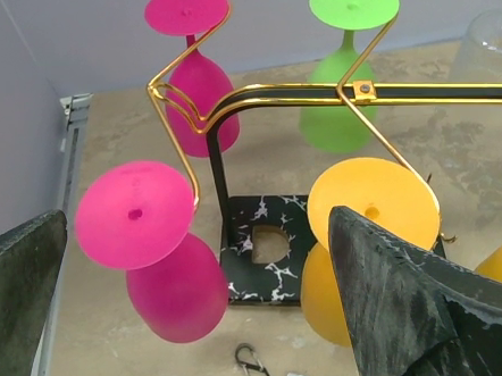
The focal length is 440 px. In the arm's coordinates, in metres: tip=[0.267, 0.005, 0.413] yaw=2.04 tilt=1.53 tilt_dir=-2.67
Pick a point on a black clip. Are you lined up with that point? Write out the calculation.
Black clip: at (249, 366)
Spot straight below the gripper: below the image
Gap right in the image ≈ -0.009 m
Gap up in the image ≈ 0.046 m
Image right, in the arm's axes = (cos(yaw), sin(yaw)) = (cos(2.04), sin(2.04)) = (-0.452, 0.892)
Image up, in the arm's axes = (-sin(yaw), cos(yaw)) = (-0.892, -0.452)
Move = gap right × image right + gap up × image up = -0.009 × (-0.452, 0.892) + 0.046 × (-0.892, -0.452) = (-0.037, -0.029) m
New position = tip + move = (0.267, 0.005) + (-0.037, -0.029) = (0.230, -0.024) m
Distance to move = √((-0.037)² + (-0.029)²) = 0.047 m
Lined up (within 0.02 m)? 0.047 ≥ 0.02, so no
